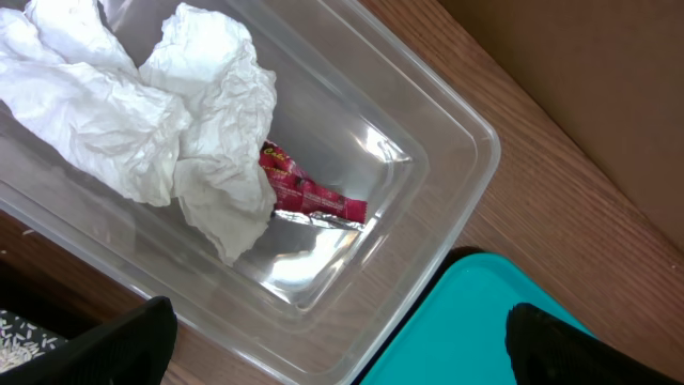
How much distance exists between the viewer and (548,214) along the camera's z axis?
0.343m

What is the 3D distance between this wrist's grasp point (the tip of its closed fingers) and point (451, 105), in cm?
15.7

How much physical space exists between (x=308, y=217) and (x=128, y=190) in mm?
118

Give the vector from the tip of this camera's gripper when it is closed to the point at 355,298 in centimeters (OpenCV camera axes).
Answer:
(1.2, 5.6, 20.3)

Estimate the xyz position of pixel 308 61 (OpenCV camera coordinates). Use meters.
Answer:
(-0.028, -0.109, 0.284)

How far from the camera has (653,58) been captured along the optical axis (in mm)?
228

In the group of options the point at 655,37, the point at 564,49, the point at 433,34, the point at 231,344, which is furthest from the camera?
the point at 433,34

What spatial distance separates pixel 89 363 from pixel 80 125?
21.1 cm

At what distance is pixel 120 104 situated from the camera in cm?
22.5

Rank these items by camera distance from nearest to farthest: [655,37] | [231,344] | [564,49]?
[231,344] → [655,37] → [564,49]

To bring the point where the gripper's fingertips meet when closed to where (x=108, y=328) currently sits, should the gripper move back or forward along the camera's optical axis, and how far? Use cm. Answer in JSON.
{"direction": "back", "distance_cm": 2.3}

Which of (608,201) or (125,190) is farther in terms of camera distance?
(608,201)

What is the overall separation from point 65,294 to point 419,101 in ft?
0.941

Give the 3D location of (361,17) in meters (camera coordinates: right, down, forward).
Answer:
(0.010, -0.097, 0.191)

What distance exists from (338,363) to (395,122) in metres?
0.189

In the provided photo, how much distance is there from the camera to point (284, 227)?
283 millimetres

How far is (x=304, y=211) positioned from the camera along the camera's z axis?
0.253m

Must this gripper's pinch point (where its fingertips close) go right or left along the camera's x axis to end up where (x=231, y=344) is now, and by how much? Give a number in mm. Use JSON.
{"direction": "left", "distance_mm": 56}

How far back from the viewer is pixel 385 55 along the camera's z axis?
204mm

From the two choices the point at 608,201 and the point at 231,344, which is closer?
the point at 231,344

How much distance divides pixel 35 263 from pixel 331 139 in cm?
23.7

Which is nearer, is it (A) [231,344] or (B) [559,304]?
(A) [231,344]

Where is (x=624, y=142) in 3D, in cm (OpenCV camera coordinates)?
(24.9, -4.5, 30.3)

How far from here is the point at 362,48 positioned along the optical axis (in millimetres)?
217

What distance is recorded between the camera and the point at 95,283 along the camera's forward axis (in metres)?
0.255

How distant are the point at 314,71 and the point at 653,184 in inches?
12.92

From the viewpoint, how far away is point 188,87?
25.4cm
